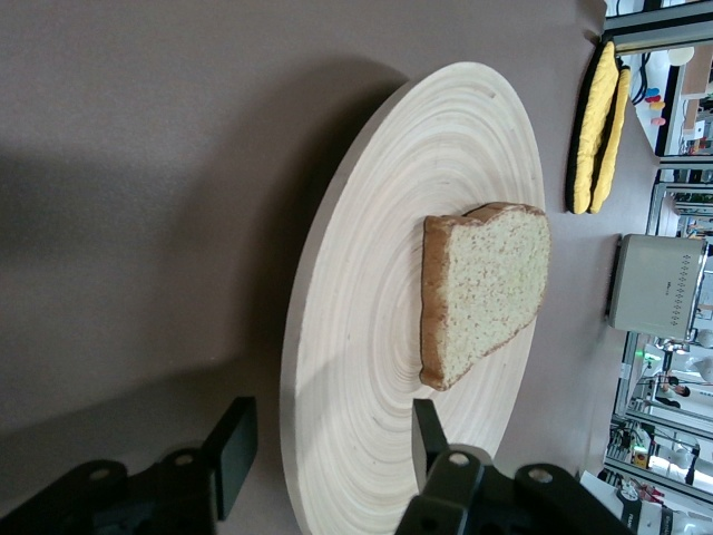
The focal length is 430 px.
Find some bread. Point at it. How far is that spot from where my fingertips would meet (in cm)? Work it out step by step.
Where the fingertips would meet: pixel (332, 435), depth: about 16.4 cm
Bread: pixel (486, 256), depth: about 29.7 cm
Ahead = object depth - fingertip depth = 29.7 - 16.4 = 13.3 cm
Right of the fingertips: about 9.7 cm
Down from the fingertips: about -7.3 cm
Total distance = sqrt(ahead^2 + right^2 + down^2) = sqrt(13.3^2 + 9.7^2 + (-7.3)^2) = 18.0 cm
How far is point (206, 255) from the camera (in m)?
0.166
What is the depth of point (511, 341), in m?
0.385
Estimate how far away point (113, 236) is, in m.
0.138
